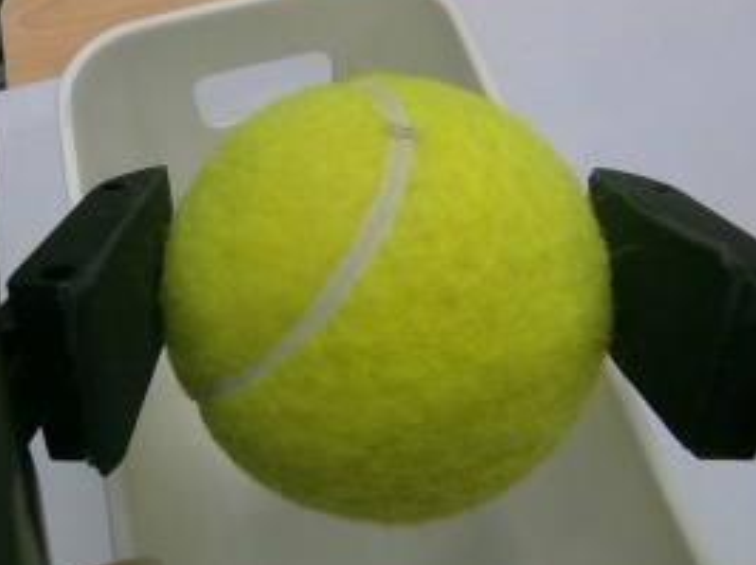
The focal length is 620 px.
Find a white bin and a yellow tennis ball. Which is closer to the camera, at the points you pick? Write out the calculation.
White bin: at (601, 557), depth ≈ 13.2 cm
Yellow tennis ball: at (385, 276), depth ≈ 6.1 cm
Depths: 6.1 < 13.2
Closer to the camera: yellow tennis ball
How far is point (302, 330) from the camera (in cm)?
6.3
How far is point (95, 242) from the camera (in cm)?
7.9
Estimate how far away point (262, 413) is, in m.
0.068
